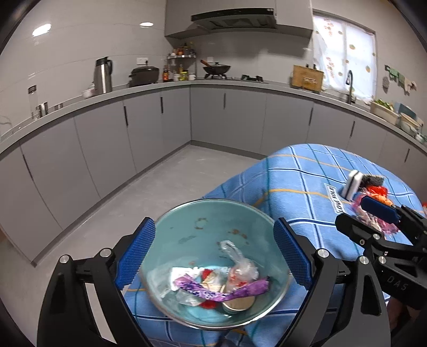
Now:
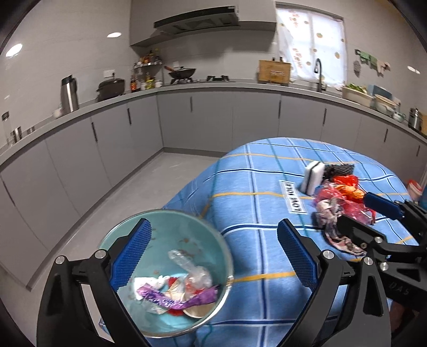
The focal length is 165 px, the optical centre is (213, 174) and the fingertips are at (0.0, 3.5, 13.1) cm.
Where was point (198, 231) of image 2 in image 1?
[255, 222]
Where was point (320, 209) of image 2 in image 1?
[360, 212]
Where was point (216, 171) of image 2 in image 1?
[267, 168]
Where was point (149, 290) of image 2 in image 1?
[188, 280]
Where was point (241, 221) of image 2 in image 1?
[299, 215]
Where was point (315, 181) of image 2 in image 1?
[354, 188]
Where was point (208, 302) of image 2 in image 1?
[256, 293]
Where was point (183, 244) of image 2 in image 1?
[231, 236]
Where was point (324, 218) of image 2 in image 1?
[364, 220]
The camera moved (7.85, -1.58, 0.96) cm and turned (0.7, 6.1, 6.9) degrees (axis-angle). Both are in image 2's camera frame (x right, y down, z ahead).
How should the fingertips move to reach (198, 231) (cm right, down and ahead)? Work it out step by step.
In image 1: (255, 222)
Lens distortion: too large to triangulate
Depth ~ 26.9 cm
Right of the camera ~ -2.6 cm
Down from the camera ~ 9.6 cm
From the fingertips = (right, down, depth) - fingertips = (-2.6, 9.6, 26.9) - (0.0, 3.5, 13.1) = (-2.6, 6.1, 13.8) cm
If I closed now, would that point be between the fingertips? no
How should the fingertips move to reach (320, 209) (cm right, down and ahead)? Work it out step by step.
In image 1: (360, 212)
Lens distortion: too large to triangulate
Depth ~ 21.7 cm
Right of the camera ~ 17.0 cm
Down from the camera ~ 5.4 cm
From the fingertips = (right, down, depth) - fingertips = (17.0, 5.4, 21.7) - (0.0, 3.5, 13.1) = (17.0, 1.9, 8.6) cm
If I closed now, would that point be between the fingertips? no
